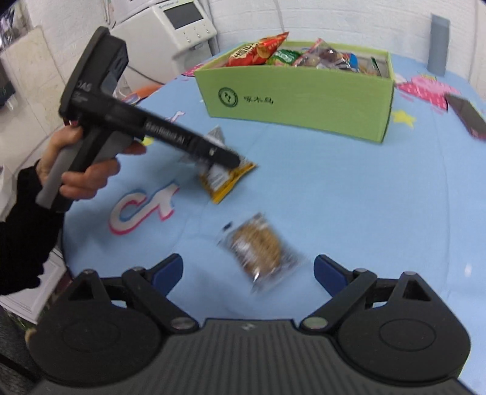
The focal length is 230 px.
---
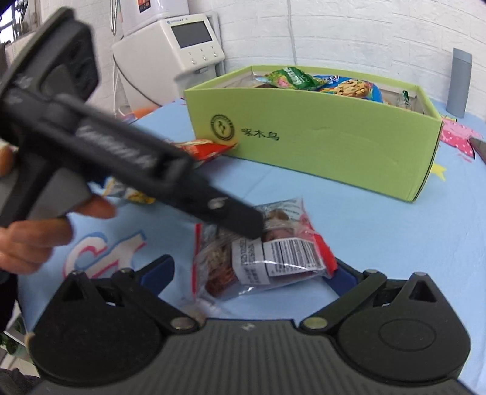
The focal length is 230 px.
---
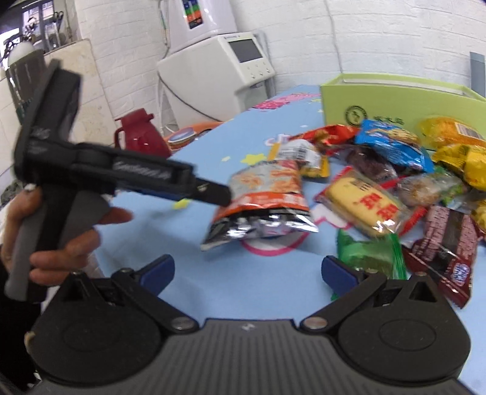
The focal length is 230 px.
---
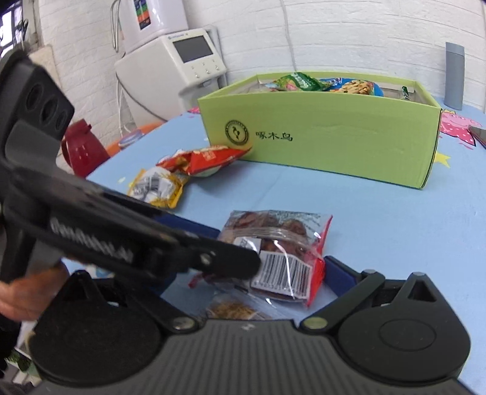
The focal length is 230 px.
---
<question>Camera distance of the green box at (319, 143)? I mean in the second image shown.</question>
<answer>The depth is 204 mm.</answer>
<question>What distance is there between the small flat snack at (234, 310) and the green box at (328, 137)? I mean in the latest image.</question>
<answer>About 182 mm apart.</answer>
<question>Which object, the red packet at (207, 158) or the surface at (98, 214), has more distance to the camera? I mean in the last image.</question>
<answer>I think the red packet at (207, 158).</answer>
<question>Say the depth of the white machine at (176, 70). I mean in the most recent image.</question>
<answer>I'd say 632 mm.</answer>
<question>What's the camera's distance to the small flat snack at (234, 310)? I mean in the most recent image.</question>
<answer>132 mm or so.</answer>
